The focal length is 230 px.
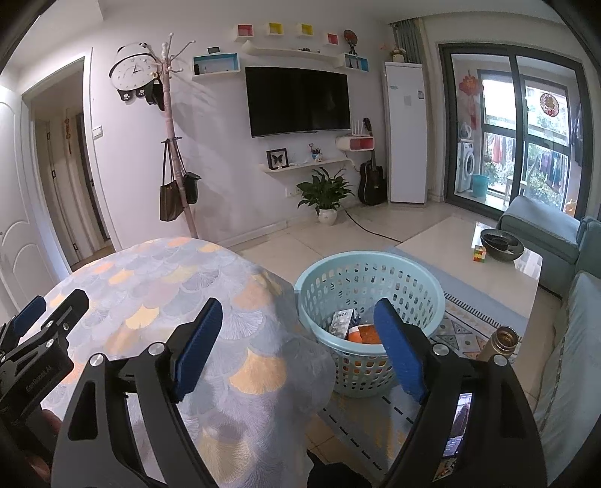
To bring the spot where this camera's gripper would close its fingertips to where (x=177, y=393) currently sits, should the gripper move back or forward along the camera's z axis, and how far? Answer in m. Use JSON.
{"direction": "back", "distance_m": 0.073}

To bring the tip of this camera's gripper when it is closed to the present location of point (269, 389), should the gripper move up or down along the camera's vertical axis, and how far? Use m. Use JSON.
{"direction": "down", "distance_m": 0.088}

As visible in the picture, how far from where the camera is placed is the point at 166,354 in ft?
0.215

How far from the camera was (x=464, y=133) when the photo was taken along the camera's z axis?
262.7 cm

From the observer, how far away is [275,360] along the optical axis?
0.196 m

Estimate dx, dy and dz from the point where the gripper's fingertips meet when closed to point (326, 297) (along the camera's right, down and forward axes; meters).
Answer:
(0.055, 0.081, 0.368)

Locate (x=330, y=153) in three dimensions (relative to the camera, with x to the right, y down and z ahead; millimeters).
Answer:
(303, -912, 2206)

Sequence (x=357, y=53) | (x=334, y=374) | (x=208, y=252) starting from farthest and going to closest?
1. (x=357, y=53)
2. (x=208, y=252)
3. (x=334, y=374)

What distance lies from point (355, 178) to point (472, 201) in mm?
1600

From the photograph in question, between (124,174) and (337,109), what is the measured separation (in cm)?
198.4

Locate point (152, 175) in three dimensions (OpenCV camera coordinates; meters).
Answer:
(-1.109, -0.510, 1.425)

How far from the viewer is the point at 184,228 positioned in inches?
67.33

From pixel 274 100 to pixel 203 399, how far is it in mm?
2008

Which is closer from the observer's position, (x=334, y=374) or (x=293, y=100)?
(x=334, y=374)

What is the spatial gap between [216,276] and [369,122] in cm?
262.2

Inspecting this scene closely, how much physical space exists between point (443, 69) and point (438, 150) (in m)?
1.115

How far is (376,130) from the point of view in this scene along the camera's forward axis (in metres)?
2.399

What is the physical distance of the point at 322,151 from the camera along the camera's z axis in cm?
215.5

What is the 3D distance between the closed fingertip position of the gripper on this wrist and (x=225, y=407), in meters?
0.121

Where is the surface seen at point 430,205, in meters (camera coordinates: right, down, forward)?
(1.611, -0.476, 2.518)

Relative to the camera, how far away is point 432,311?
1.107 ft

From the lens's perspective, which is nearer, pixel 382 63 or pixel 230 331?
pixel 230 331

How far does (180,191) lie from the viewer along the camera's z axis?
54.59 inches

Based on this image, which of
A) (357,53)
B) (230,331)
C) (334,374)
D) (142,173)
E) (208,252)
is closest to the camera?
(230,331)

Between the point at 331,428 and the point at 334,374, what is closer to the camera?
the point at 334,374

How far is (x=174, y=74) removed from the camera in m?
1.215

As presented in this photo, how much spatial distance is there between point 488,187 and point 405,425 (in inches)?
154.42
